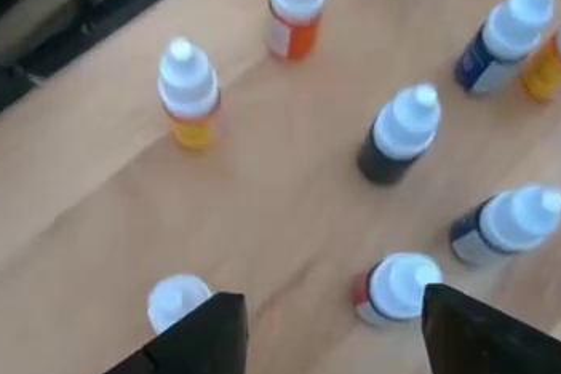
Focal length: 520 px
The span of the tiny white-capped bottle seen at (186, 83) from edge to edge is 1.7 centimeters.
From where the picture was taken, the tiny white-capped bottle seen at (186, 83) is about 14.6 centimeters away.
